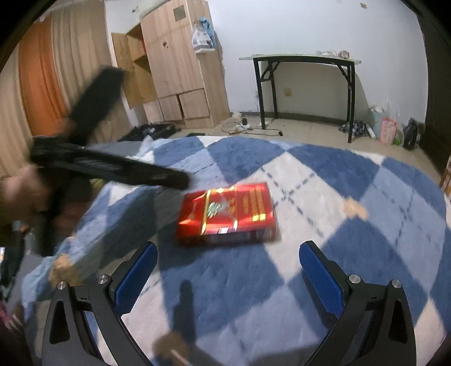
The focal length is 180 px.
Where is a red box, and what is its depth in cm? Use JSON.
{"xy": [227, 214], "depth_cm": 18.0}
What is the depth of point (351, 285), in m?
0.060
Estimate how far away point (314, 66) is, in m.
1.363
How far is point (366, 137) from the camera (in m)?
1.372
